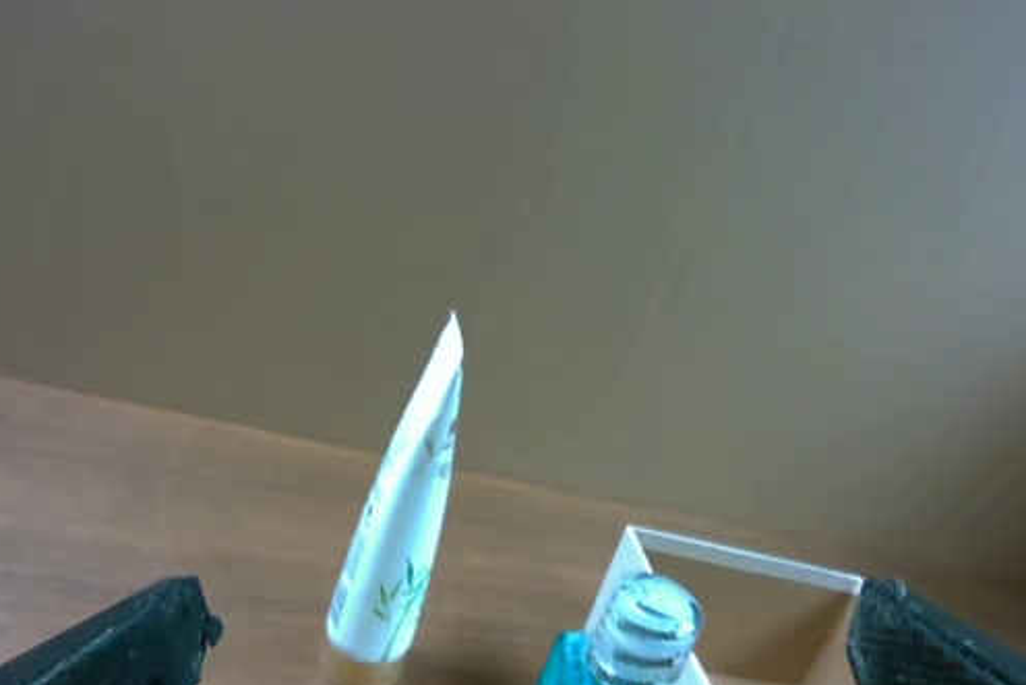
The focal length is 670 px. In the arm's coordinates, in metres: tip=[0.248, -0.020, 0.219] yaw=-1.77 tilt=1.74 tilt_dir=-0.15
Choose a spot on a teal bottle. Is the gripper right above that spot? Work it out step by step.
Teal bottle: pixel (615, 665)
Where the gripper would land: below the picture
Offset right in the picture: about 0.057 m
Offset up in the picture: about 0.104 m
Picture right, in the arm's axes = (cos(yaw), sin(yaw)) = (cos(-1.77), sin(-1.77)) = (-0.198, -0.980)
Picture up, in the arm's axes = (-sin(yaw), cos(yaw)) = (0.980, -0.198)
Move = offset right * picture right + offset up * picture up = 0.057 * (-0.198, -0.980) + 0.104 * (0.980, -0.198) = (0.091, -0.076) m
Target = tip + move = (0.248, -0.020) + (0.091, -0.076) = (0.339, -0.096) m
Distance to move = sqrt(0.091^2 + (-0.076)^2) = 0.119 m
Lined up (within 0.02 m)? 0.119 >= 0.02, so no
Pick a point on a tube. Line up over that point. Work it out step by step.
Tube: pixel (379, 592)
Where the gripper would land: below the picture
Offset right in the picture: about -0.028 m
Offset up in the picture: about 0.218 m
Picture right, in the arm's axes = (cos(yaw), sin(yaw)) = (cos(-1.77), sin(-1.77)) = (-0.198, -0.980)
Picture up, in the arm's axes = (-sin(yaw), cos(yaw)) = (0.980, -0.198)
Move = offset right * picture right + offset up * picture up = -0.028 * (-0.198, -0.980) + 0.218 * (0.980, -0.198) = (0.219, -0.016) m
Target = tip + move = (0.248, -0.020) + (0.219, -0.016) = (0.467, -0.036) m
Distance to move = sqrt(0.219^2 + (-0.016)^2) = 0.220 m
Lined up before moving (within 0.02 m)? 0.220 >= 0.02, so no
